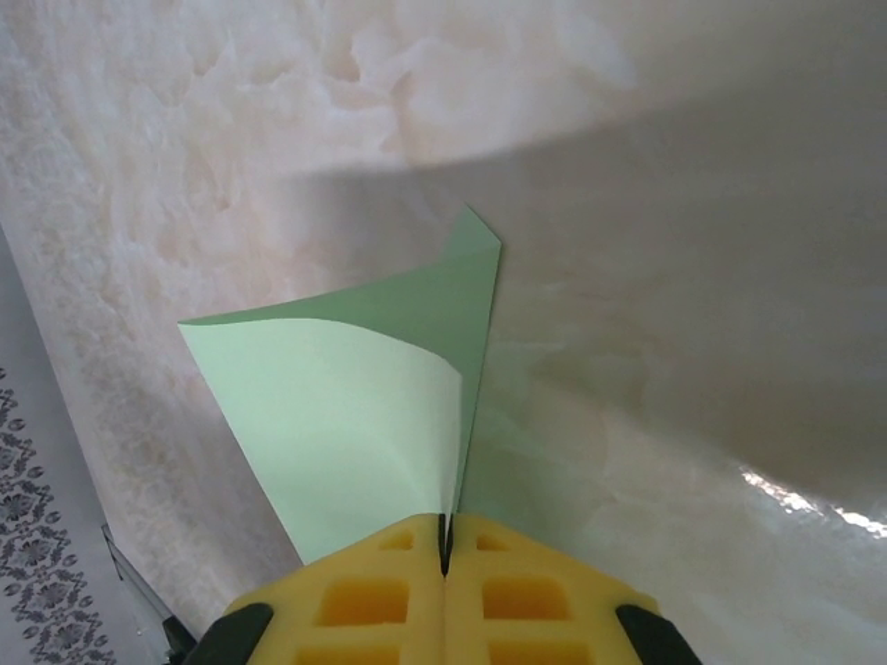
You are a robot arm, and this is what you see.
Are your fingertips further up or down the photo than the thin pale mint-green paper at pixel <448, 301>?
down
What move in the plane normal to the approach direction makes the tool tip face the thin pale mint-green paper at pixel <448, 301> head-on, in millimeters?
1 right, then 26 up
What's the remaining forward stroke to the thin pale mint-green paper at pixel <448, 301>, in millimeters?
47
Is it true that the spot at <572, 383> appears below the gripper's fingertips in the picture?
no
